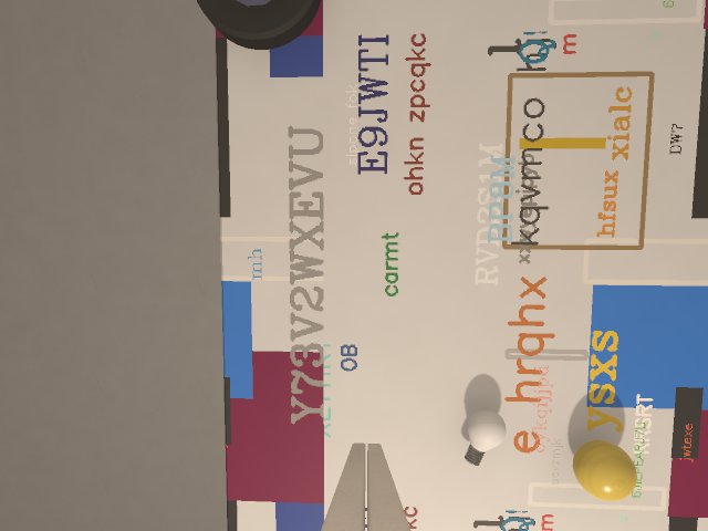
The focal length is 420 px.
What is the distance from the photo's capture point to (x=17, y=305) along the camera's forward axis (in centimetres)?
119.3

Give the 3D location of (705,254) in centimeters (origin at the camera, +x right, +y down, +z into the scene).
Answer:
(25.5, -0.8, 30.7)

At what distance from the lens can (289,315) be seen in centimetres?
32.7

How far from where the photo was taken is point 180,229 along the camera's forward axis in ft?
3.775

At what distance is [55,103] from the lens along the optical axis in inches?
44.78

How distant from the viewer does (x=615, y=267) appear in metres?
0.311

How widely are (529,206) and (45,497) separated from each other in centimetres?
156.5

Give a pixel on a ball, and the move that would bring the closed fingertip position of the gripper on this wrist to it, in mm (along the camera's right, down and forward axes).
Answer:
(604, 470), offset (166, 75, 142)

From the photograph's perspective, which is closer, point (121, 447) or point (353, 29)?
point (353, 29)

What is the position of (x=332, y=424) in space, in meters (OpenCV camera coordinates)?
(-0.017, 0.125, 0.333)

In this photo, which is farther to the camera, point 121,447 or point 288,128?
point 121,447

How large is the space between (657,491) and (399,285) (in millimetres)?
253

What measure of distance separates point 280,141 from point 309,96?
0.038m

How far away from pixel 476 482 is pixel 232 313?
0.231 meters

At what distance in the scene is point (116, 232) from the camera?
1160 mm

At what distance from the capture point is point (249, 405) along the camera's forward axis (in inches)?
13.17

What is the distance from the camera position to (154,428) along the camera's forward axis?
1.205 metres

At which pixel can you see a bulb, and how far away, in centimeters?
(483, 434), 30.0 centimeters
